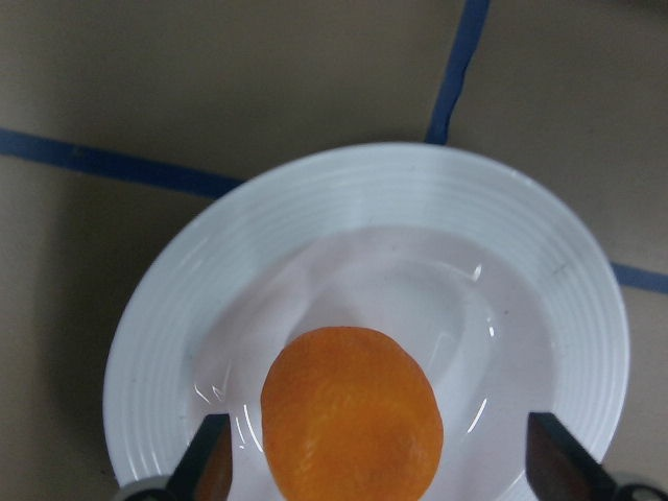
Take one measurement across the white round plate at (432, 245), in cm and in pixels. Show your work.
Actual span ≈ 20.5 cm
Edge pixels: (120, 321), (625, 321)
Apparent span = 625 - 120 = 505 px
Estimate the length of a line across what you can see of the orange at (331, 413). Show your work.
Actual span ≈ 6.6 cm
Edge pixels: (262, 413), (438, 413)
Apparent span = 438 - 262 = 176 px
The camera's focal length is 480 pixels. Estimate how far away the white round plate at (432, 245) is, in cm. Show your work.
Distance from the camera = focal length × actual span / apparent span = 480 × 20.5 / 505 = 19.5 cm
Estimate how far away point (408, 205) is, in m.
0.182
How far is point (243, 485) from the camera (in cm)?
22.2
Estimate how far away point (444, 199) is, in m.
0.183
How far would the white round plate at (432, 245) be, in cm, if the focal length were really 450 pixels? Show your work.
Distance from the camera = focal length × actual span / apparent span = 450 × 20.5 / 505 = 18.3 cm
